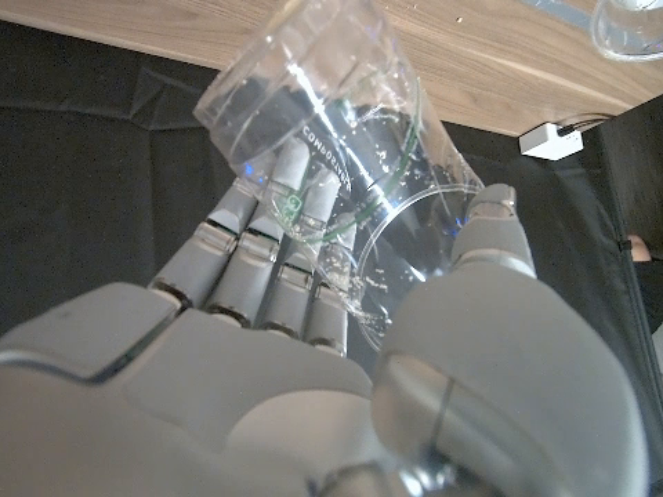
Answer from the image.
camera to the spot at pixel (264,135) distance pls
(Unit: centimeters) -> Approximately 9.8cm.
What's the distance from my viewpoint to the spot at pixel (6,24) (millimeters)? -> 419mm.
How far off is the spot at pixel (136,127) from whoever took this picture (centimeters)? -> Looks like 47.3cm.
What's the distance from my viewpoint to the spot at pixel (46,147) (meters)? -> Roughly 0.422m from the viewpoint.
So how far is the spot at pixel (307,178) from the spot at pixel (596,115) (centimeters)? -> roughly 96.4cm
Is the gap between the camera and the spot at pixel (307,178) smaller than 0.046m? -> no
